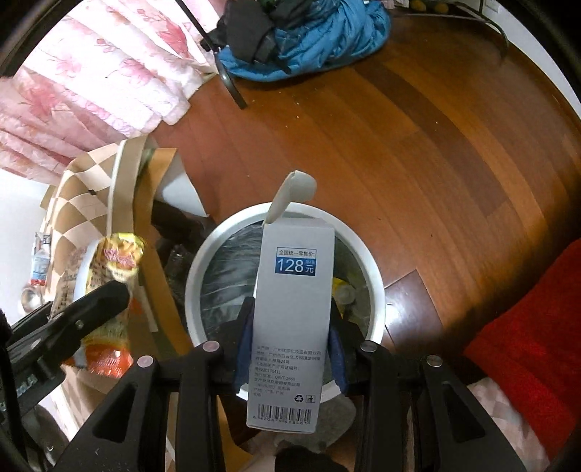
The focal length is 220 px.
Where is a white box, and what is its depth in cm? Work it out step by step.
Location: (295, 269)
Edge pixels: (253, 321), (328, 327)
Apparent size = √((328 - 253)² + (327 - 321)²) = 75 px
True size ≈ 3.5 cm
Distance = focal length · true size / apparent size = 220 · 3.5 / 75 = 10.3 cm
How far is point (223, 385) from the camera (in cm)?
6.4
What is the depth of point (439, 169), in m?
0.445
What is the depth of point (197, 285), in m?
0.279
